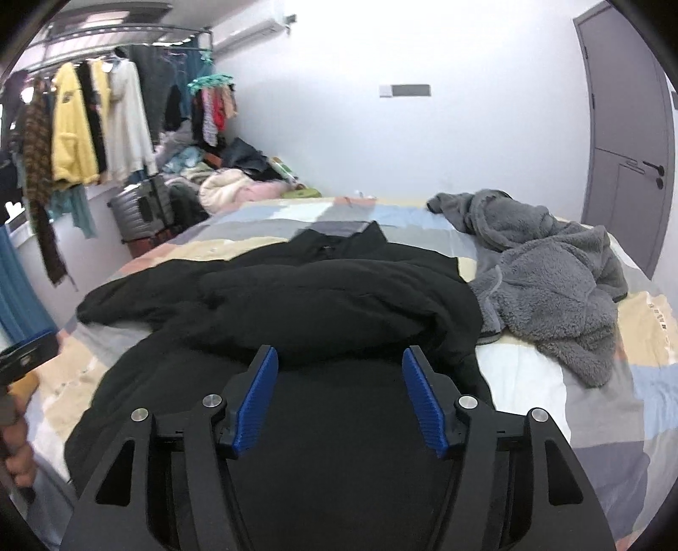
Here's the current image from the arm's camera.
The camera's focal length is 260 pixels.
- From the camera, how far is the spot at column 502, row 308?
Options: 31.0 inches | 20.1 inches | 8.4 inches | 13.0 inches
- 13.0 inches
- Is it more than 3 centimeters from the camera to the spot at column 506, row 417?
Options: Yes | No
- Yes
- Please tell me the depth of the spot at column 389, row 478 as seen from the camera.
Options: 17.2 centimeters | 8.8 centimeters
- 17.2 centimeters
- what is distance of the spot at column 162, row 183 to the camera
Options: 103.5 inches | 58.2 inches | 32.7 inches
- 58.2 inches
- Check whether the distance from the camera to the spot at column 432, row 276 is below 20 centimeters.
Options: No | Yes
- No
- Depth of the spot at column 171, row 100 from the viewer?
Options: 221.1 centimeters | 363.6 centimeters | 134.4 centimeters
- 134.4 centimeters
